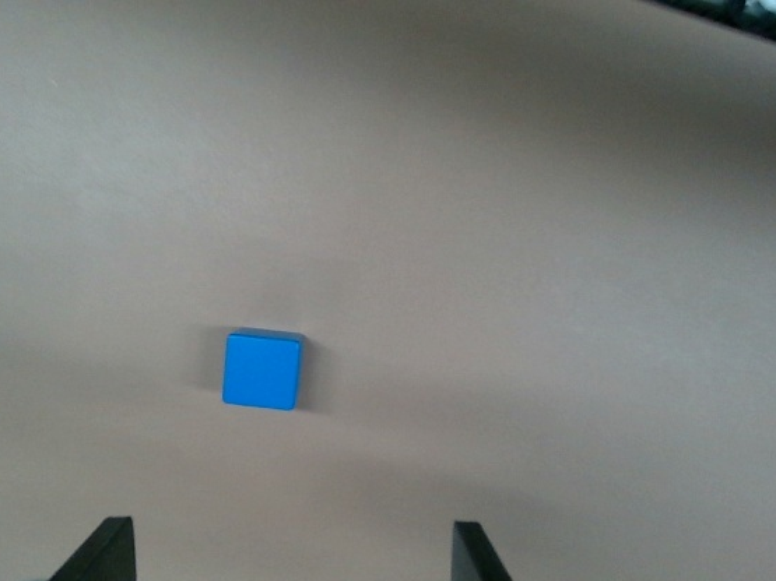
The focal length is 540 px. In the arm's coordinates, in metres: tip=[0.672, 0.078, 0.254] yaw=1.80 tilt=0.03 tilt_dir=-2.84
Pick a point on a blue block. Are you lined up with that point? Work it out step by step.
Blue block: pixel (262, 377)
Going straight down, the gripper lands at: (318, 385)
Error right in the image ≈ -0.037 m
Error up in the image ≈ 0.015 m
Image right, in the arm's axes = (cos(yaw), sin(yaw)) = (cos(1.80), sin(1.80)) = (-0.227, 0.974)
Image up, in the arm's axes = (-sin(yaw), cos(yaw)) = (-0.974, -0.227)
Move = error right × image right + error up × image up = -0.037 × (-0.227, 0.974) + 0.015 × (-0.974, -0.227) = (-0.006, -0.039) m
New position = tip + move = (0.672, 0.078) + (-0.006, -0.039) = (0.666, 0.039) m
Length of the move = √((-0.006)² + (-0.039)²) = 0.039 m
Lined up (within 0.02 m)? 0.039 ≥ 0.02, so no
